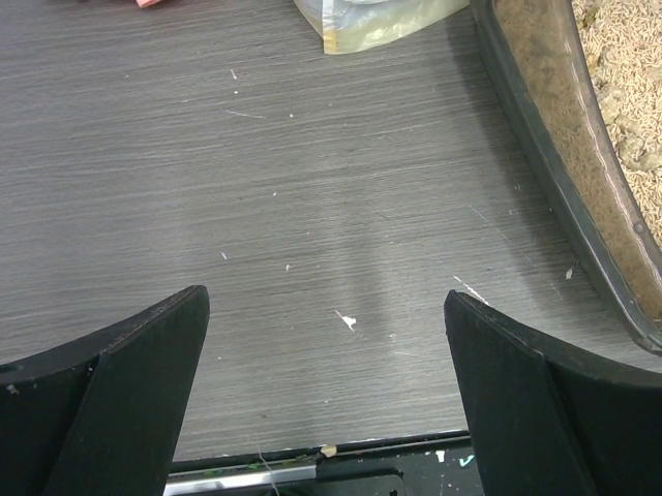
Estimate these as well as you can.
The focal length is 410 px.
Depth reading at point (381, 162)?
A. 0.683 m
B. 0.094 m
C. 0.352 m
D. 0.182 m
C
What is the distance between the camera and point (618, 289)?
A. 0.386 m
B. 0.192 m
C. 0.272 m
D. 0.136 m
C
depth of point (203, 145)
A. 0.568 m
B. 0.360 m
B
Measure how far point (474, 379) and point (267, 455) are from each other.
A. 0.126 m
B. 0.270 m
B
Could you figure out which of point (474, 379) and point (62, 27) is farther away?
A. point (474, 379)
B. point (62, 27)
B
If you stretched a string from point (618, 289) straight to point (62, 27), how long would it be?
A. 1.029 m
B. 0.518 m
B
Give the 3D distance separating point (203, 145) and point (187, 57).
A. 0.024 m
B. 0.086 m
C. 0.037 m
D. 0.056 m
B
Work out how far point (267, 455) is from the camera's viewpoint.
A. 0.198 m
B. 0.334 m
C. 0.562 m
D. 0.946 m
B
